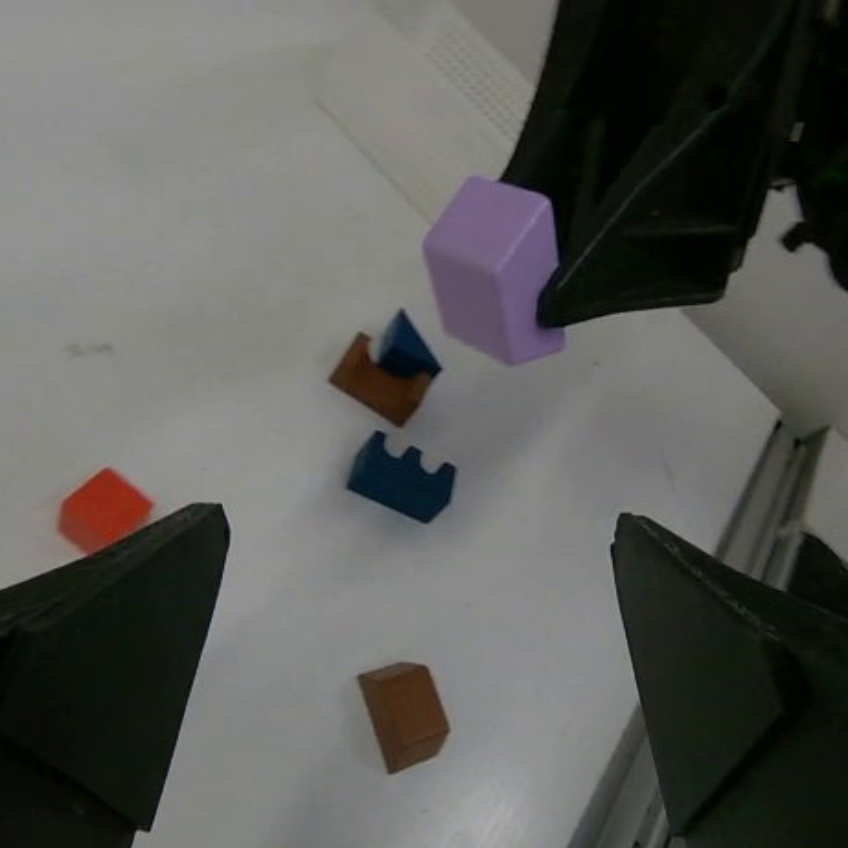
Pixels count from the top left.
Which way would a fan aimed from the brown block at 403,714 at the red block at 103,508 push the air, left or right as seen by the camera?
left
Using screen coordinates where y increases downward, is the dy needed to move a cursor from the red block at 103,508 to the pale purple block at 493,269 positive or negative?
negative
If a scanner moves across this frame right to left, which of the brown block at 403,714 or the red block at 103,508 gets scanned earlier?
the brown block
If y increases upward from the bottom of the image, is the y of the red block at 103,508 minus the y of the brown block at 403,714 negative or positive?
positive
